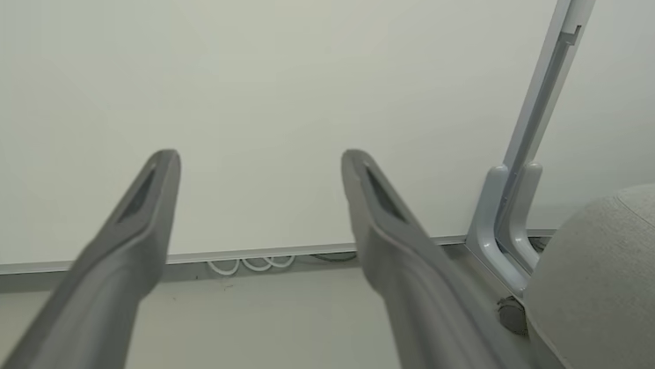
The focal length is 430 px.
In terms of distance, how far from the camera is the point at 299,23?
58.9 cm

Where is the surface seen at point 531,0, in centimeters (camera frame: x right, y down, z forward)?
(32.0, -28.9, 68.3)

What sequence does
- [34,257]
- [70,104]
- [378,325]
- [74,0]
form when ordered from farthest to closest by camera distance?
[378,325]
[34,257]
[70,104]
[74,0]

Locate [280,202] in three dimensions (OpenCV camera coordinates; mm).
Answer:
(-81, 30, 742)

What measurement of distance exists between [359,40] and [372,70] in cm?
5.6

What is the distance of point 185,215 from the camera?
0.694m

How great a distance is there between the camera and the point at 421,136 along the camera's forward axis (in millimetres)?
758

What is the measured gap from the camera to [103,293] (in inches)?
2.71

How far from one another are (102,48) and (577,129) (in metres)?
0.846

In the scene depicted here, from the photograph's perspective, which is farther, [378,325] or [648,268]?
[378,325]

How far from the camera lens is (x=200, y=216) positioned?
0.708 m

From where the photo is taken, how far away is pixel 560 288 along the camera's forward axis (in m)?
0.640

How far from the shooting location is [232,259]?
778mm

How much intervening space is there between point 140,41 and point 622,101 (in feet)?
2.854

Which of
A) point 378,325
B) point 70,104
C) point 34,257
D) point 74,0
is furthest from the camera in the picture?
point 378,325

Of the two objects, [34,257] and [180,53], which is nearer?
[180,53]

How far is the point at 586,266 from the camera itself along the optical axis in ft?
1.968

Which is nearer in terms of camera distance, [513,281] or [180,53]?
[180,53]

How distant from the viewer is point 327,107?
673mm

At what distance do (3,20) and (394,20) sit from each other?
1.743ft

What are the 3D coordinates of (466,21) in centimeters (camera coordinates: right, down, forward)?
(21.4, -25.2, 66.7)

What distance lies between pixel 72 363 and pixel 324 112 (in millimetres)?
632

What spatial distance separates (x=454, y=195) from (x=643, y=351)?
0.385 m
